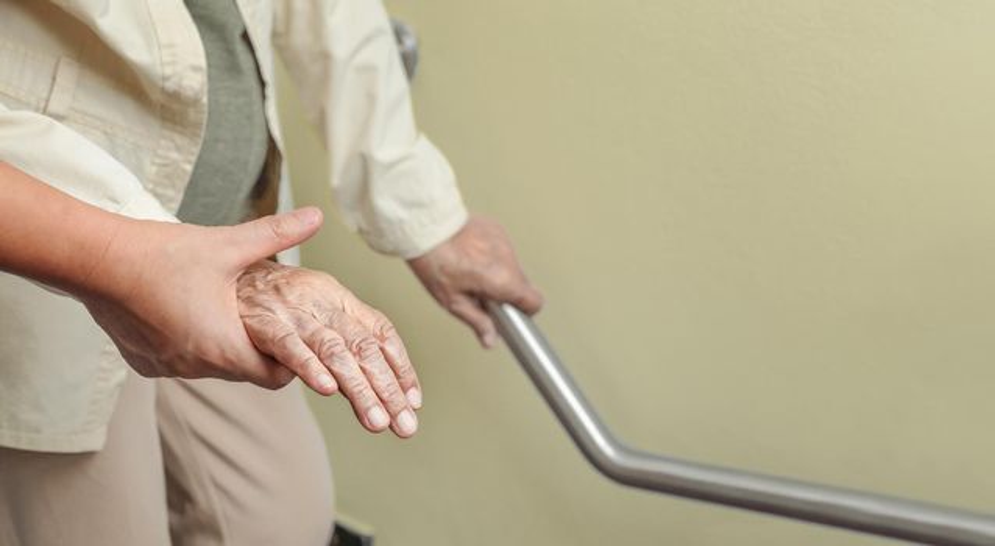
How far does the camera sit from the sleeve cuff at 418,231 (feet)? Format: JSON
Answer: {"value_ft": 6}
